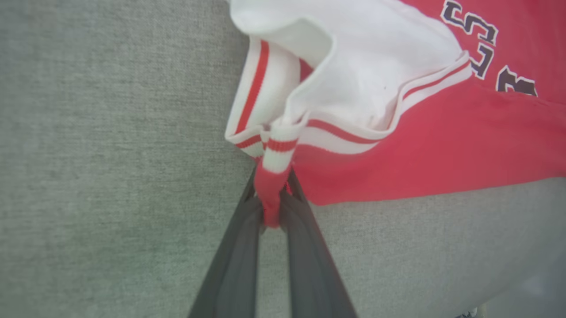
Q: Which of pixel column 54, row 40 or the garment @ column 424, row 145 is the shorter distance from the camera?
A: Pixel column 54, row 40
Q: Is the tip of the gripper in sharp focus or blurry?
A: Blurry
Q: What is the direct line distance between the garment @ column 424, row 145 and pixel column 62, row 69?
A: 20.5 cm
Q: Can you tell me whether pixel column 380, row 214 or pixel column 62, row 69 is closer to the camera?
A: Pixel column 62, row 69
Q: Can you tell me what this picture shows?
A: A gripper is holding or touching a crumpled red and white garment with lettering on it, on a grey fabric-like surface.
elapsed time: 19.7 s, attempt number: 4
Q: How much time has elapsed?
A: 19.7 s
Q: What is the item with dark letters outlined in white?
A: It looks like a piece of clothing, possibly a sports jersey.
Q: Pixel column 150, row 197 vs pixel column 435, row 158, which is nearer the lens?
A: Pixel column 150, row 197
